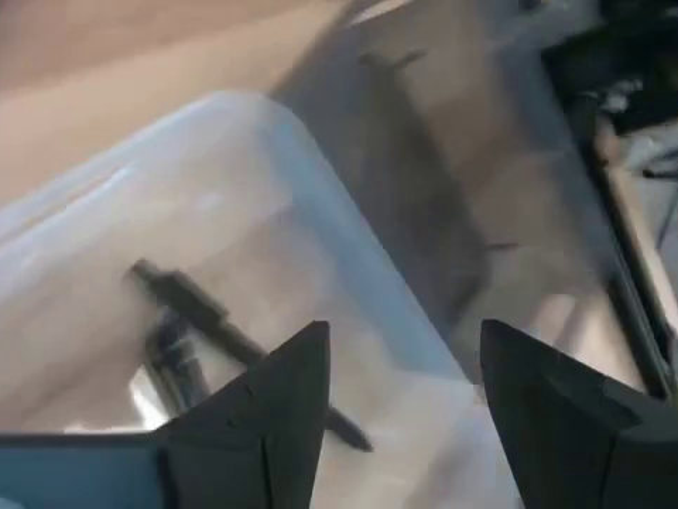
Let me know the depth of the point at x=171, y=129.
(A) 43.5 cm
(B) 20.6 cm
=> (B) 20.6 cm
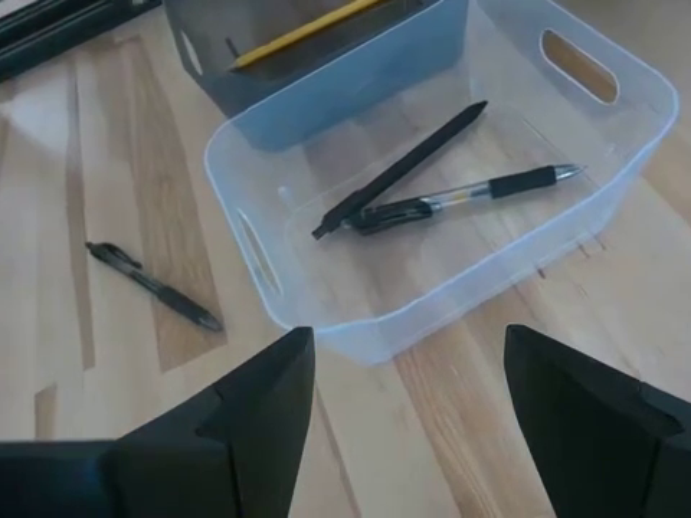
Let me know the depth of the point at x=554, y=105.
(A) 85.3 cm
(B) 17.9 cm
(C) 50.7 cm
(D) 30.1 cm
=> (D) 30.1 cm
